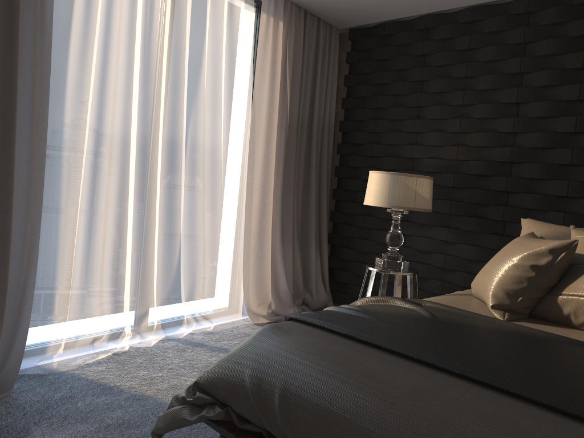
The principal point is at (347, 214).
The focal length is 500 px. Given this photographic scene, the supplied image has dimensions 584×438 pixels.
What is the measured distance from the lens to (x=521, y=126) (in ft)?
10.9

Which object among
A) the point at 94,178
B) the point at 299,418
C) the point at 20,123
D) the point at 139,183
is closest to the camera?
the point at 299,418

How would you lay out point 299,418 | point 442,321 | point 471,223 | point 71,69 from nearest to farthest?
point 299,418 < point 442,321 < point 71,69 < point 471,223

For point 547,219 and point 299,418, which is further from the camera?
point 547,219

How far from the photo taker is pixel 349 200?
4.35 metres

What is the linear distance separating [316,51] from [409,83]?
2.91 feet

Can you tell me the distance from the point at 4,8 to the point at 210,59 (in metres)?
1.28

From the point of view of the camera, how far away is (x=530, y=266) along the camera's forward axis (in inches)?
85.2

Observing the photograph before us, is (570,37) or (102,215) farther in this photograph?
(570,37)

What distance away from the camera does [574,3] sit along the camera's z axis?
314 cm

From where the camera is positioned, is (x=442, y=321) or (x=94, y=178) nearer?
(x=442, y=321)

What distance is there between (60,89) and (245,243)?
5.42 feet

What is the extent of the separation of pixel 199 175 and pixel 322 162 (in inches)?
51.9

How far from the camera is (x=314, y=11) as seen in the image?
13.3 ft

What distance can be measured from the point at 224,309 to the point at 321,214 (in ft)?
3.91

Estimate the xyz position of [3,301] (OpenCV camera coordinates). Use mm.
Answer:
(-1541, 391, 2246)

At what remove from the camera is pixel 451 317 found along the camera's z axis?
1.99 metres

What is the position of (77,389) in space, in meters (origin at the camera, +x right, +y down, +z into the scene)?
(-1.31, 0.85, 2.44)

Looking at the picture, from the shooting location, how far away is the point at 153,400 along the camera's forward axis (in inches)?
94.5

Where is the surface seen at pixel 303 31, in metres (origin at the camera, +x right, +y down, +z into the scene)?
(-0.35, -1.46, 4.00)

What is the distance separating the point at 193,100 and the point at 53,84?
89 cm

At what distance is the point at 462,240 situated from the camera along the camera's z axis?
360 centimetres

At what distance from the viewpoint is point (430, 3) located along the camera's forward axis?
3626mm
